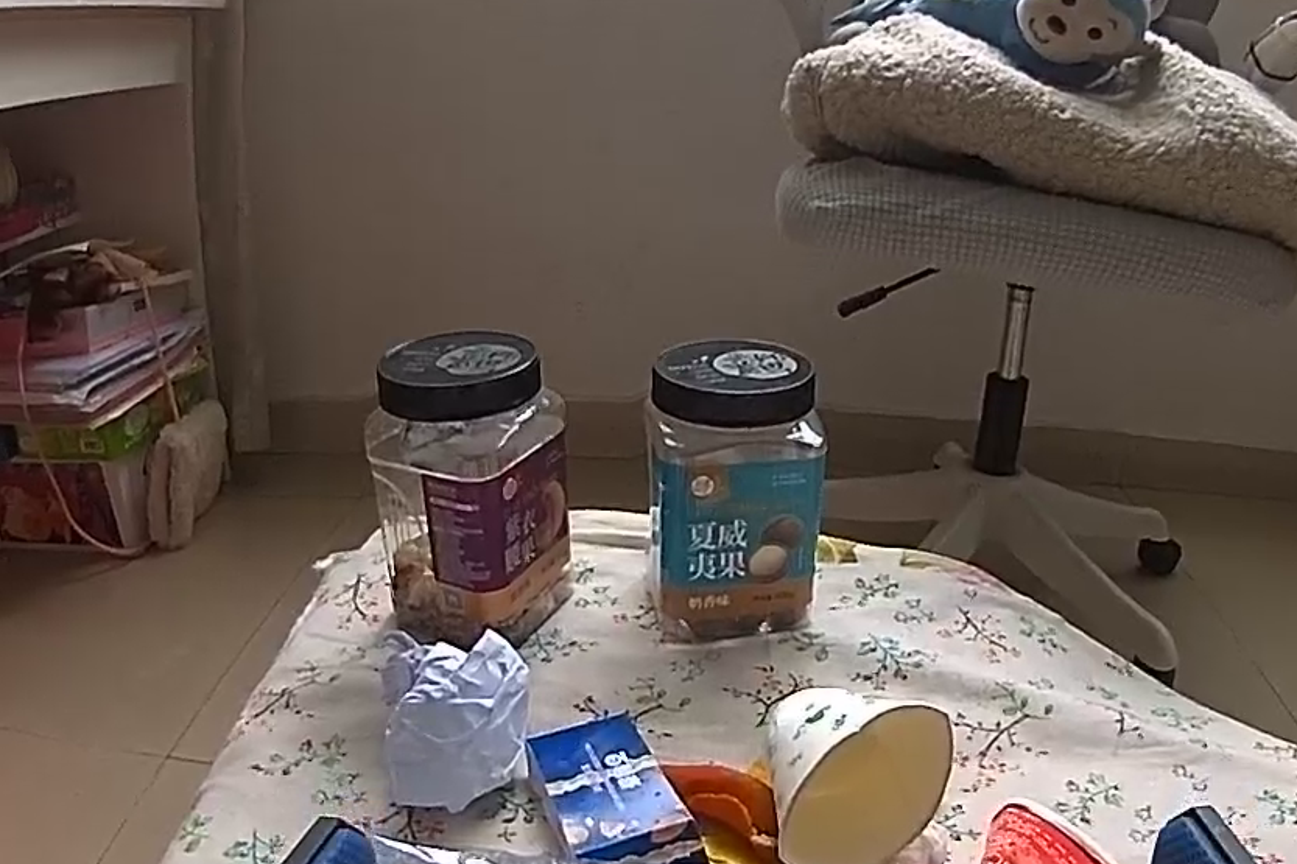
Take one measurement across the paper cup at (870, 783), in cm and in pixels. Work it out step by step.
Real size ≈ 6.9 cm
Edge pixels: (773, 783), (945, 783)
Size in pixels = 945 − 773 = 172 px
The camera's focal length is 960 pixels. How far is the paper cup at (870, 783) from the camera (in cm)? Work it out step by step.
Depth = focal length × real size / size in pixels = 960 × 6.9 / 172 = 38.5 cm
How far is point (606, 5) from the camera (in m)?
1.16
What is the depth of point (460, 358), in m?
0.50
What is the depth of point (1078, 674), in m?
0.59
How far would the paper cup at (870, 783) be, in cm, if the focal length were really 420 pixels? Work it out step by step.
Depth = focal length × real size / size in pixels = 420 × 6.9 / 172 = 16.8 cm
